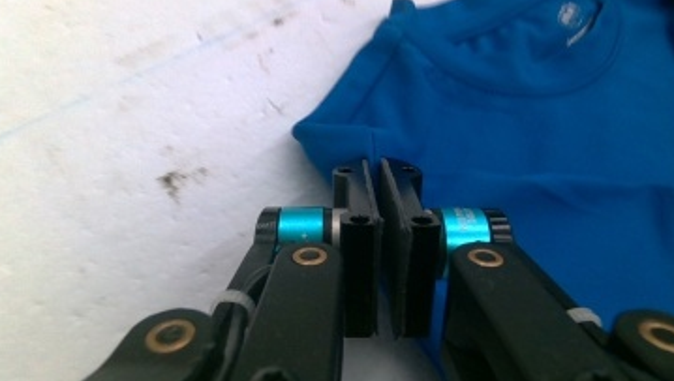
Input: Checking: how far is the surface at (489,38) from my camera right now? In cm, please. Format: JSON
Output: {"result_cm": 17}
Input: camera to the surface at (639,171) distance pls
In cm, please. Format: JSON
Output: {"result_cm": 15}
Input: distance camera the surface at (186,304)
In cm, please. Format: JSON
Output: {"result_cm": 10}
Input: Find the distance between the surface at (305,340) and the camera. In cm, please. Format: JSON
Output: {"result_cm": 5}
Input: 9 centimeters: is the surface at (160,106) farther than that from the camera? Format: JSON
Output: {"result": true}
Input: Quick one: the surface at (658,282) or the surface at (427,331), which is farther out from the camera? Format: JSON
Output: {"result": "surface at (658,282)"}
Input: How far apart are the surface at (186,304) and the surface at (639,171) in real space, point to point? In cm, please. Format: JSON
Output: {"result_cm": 16}
